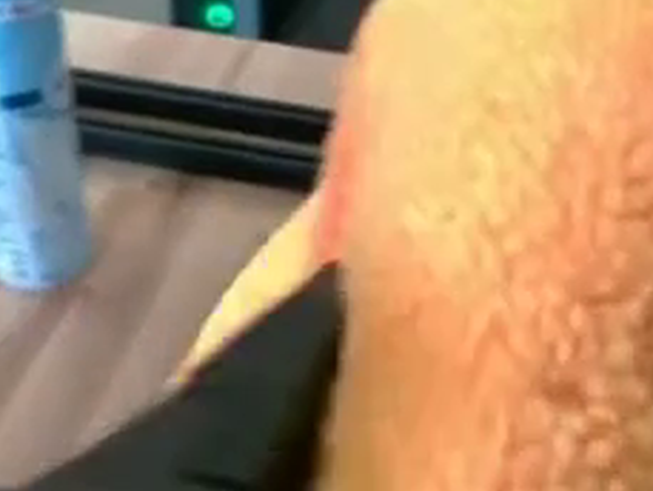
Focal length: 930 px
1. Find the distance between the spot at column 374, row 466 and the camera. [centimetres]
6.9 cm
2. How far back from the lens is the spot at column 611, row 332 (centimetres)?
6.0 cm
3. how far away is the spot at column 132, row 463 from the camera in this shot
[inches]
2.5 in
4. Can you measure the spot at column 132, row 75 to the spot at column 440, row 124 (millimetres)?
656 mm
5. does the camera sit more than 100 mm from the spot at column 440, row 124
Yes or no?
No
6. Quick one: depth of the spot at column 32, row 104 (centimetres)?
47.2 cm
